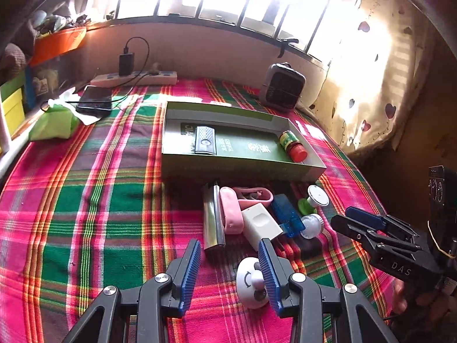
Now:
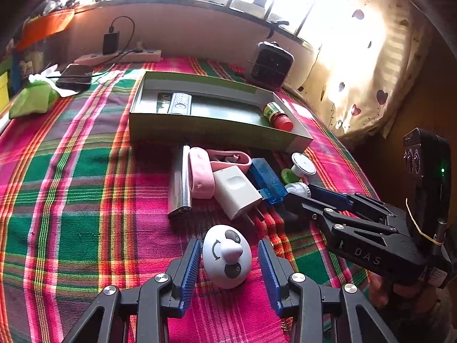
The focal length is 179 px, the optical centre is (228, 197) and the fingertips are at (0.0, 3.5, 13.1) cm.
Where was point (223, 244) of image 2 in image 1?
[253, 274]
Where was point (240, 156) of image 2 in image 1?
[263, 192]
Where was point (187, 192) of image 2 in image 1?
[221, 231]
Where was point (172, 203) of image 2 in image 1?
[207, 239]
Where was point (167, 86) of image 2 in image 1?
[189, 116]
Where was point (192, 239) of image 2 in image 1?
[225, 269]
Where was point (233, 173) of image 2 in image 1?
[258, 210]
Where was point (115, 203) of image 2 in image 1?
[155, 239]
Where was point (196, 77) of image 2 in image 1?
[216, 107]
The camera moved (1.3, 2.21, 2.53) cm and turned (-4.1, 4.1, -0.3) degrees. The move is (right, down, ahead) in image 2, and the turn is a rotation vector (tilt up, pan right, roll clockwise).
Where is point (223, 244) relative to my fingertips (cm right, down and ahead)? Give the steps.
Match in image 1: (253, 274)
Lens distortion: too large to triangulate
Depth ~ 11.3 cm
Right of the camera = (x - centre x) * depth / focal length = (223 - 228) * 11.3 / 179 = -0.3 cm
Down from the camera = (y - centre y) * depth / focal length = (244 - 197) * 11.3 / 179 = 3.0 cm
Offset = (right, down, depth) - fingertips = (-0.3, 3.0, 11.3) - (0.0, 3.5, 13.1) = (-0.3, -0.5, -1.8) cm
Would closing now pinch that exact spot? yes
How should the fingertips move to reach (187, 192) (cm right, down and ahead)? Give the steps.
Match in image 1: (221, 231)
Lens distortion: small
Corrected for the turn = (221, 231) rotated by (4.1, -4.1, 0.3) degrees = (208, 218)
Disparity in y = 218 - 192 = 26 px
Pixels from centre = 218 - 197 = 21 px
Depth = (focal length * move down - pixels from centre * move ahead) / disparity = (179 * 2.21 - 21 * 2.53) / 26 = (395.59 - 53.13) / 26 = 342.46 / 26 = 13.2 cm
Right of the camera = (x - centre x) * depth / focal length = (187 - 228) * 13.2 / 179 = -3.0 cm
Down from the camera = (y - centre y) * depth / focal length = (192 - 197) * 13.2 / 179 = -0.4 cm
Offset = (right, down, depth) - fingertips = (-3.0, -0.4, 13.2) - (0.0, 3.5, 13.1) = (-3.0, -3.9, 0.1) cm
Would closing now pinch that exact spot? no
